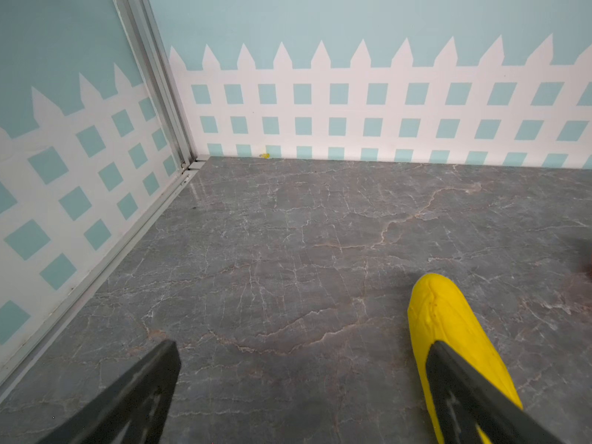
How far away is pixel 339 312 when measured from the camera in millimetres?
224

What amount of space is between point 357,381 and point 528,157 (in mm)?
461

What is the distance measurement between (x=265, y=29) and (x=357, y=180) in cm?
24.8

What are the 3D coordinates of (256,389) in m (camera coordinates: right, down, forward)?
(-0.029, 0.115, 0.186)

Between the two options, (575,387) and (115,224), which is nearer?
(575,387)

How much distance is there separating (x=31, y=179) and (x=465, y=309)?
42.2cm

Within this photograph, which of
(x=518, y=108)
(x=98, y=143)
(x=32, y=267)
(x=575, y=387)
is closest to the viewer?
(x=575, y=387)

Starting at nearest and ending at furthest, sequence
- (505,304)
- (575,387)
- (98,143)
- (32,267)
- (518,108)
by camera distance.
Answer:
(575,387) → (505,304) → (32,267) → (98,143) → (518,108)

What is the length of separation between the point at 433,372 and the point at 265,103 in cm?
42.4

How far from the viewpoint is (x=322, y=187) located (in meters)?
0.364

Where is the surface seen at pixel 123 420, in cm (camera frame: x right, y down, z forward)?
(-4.7, 5.0, 7.0)

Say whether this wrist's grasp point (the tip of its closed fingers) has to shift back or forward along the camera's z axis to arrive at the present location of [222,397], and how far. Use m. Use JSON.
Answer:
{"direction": "forward", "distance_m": 0.088}

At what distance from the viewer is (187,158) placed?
0.482 metres

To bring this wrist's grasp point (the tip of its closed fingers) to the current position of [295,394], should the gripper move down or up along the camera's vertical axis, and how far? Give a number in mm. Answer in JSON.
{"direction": "down", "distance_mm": 68}

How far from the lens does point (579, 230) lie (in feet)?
0.902

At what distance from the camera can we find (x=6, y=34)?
23.9 centimetres

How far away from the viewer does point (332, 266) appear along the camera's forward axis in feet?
0.857

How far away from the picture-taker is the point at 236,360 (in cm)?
20.1

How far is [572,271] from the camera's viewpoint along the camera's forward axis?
23.9 cm

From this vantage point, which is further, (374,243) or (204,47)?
(204,47)

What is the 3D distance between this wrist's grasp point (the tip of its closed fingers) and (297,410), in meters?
0.109

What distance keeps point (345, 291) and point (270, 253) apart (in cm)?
9.0

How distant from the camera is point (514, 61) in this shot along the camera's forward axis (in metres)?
0.333

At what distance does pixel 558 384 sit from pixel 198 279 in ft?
0.994

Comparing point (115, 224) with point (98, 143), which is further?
point (115, 224)

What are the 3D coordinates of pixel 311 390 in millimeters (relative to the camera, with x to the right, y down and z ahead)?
(11, 114, 183)

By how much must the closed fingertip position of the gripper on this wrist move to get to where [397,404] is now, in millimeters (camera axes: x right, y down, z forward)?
(70, 70, 78)
